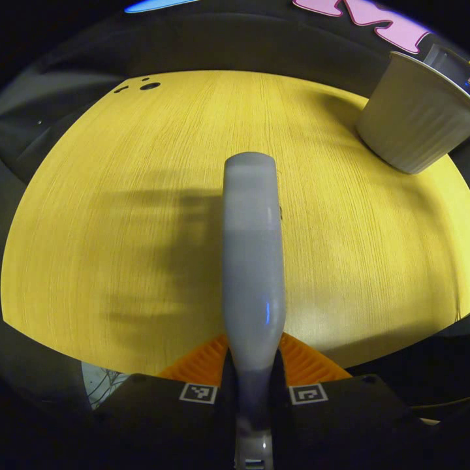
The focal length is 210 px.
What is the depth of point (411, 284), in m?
0.217
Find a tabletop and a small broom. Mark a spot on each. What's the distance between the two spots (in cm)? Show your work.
Tabletop: at (112, 229), depth ≈ 19.5 cm
Small broom: at (252, 261), depth ≈ 10.8 cm
Offset in the image plane ≈ 16.1 cm
Depth offset = 19.5 - 10.8 = 8.7 cm
Total distance = √(offset in the image plane² + depth offset²) = √(16.1² + 8.7²) = 18.3 cm
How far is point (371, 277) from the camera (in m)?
0.213
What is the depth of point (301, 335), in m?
0.182
